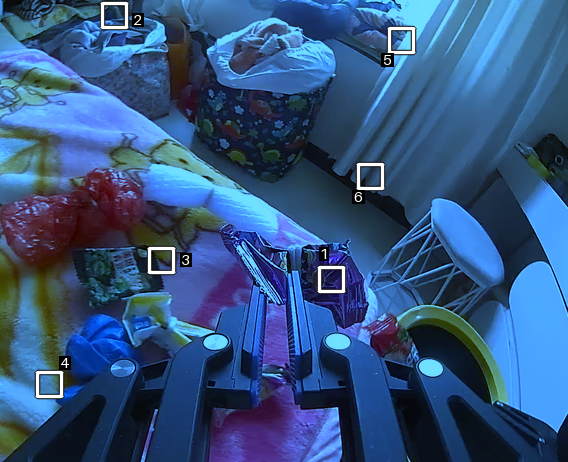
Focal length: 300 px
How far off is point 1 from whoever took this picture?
14.0 cm.
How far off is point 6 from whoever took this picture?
138.2 cm.
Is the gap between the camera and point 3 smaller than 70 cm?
Yes.
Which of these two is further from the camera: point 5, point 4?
Point 5.
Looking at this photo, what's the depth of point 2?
108.9 cm.
